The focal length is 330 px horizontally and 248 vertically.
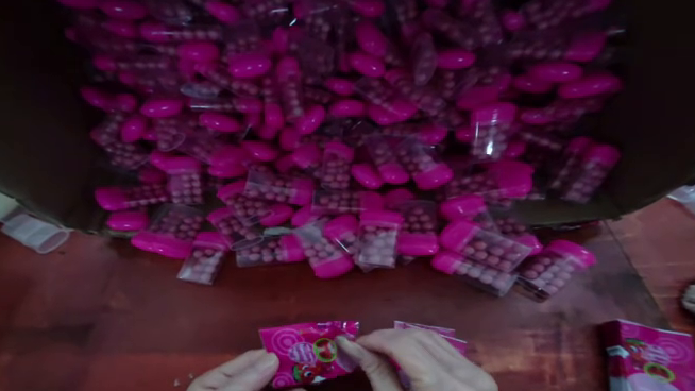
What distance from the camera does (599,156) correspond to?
0.332 metres

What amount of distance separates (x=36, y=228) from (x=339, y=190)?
34.8cm

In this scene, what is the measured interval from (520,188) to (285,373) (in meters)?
0.272

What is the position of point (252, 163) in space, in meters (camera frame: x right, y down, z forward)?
(-0.104, -0.045, 0.364)

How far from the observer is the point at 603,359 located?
0.256 meters

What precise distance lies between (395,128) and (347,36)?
0.127 meters

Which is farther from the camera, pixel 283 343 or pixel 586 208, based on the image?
pixel 586 208

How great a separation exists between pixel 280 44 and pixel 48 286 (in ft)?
1.309

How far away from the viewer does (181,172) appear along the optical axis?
1.181 feet

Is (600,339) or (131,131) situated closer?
(600,339)

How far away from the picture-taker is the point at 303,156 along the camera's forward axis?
354 millimetres

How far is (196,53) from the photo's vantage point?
32.5 centimetres

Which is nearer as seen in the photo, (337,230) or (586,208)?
(337,230)

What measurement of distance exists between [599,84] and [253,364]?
1.345 ft

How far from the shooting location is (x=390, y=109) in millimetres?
360

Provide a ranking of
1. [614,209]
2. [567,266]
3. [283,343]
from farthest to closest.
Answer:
[614,209] → [567,266] → [283,343]

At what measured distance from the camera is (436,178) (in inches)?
13.52

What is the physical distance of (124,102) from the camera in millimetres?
335

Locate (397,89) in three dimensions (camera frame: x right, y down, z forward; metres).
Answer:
(0.046, -0.136, 0.361)

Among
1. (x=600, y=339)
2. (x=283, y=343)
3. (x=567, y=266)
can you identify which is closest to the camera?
(x=283, y=343)

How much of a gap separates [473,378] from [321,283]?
0.542 feet

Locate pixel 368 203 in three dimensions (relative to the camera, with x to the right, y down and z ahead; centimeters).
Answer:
(1.9, 1.2, 32.5)

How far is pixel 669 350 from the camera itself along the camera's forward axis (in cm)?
25.3
